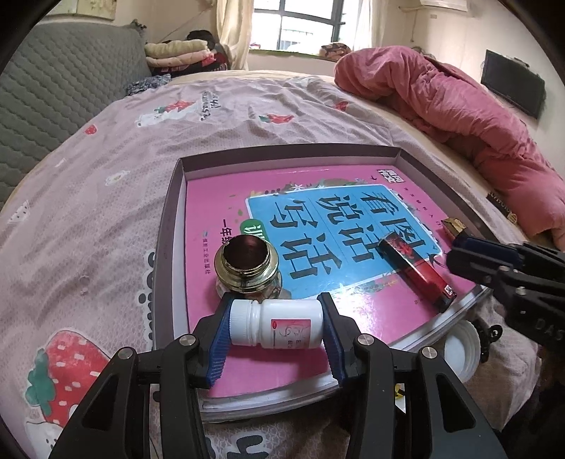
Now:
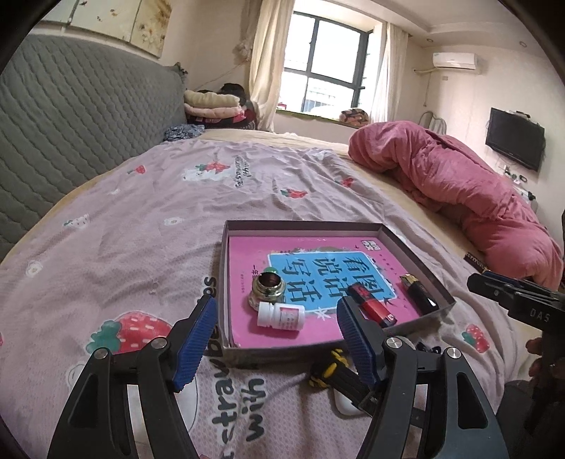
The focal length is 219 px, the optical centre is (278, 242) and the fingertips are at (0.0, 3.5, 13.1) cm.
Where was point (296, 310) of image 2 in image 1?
[304, 324]
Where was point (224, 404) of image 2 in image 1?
out of view
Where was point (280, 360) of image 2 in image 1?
[284, 411]
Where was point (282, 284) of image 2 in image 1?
[271, 258]
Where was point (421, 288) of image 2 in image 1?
[472, 238]
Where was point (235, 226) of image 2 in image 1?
[195, 165]
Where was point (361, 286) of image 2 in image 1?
[398, 238]
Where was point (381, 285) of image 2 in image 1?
[419, 233]
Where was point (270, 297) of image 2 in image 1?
[250, 288]
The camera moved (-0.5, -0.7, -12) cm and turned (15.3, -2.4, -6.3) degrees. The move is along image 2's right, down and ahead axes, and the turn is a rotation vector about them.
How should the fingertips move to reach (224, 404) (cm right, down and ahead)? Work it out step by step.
In image 1: out of view, so can't triangulate
Estimated depth ≈ 14.2 cm
Right of the camera ≈ -4.6 cm
Down from the camera ≈ 13.7 cm
Offset = (right, down, depth) - fingertips = (-4.6, 13.7, 14.2) - (0.0, 3.5, 13.1) = (-4.6, 10.2, 1.1) cm
Would the fingertips close on that exact spot? no
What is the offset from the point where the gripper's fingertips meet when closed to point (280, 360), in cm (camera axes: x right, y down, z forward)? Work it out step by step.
In image 1: (284, 411)
Lens distortion: too large to triangulate
Estimated depth ≈ 18.0 cm
Right of the camera ≈ 0.2 cm
Down from the camera ≈ 10.9 cm
Offset = (right, down, depth) - fingertips = (0.2, 10.9, 18.0) - (0.0, 3.5, 13.1) = (0.2, 7.4, 4.9) cm
Would the fingertips close on that exact spot? no
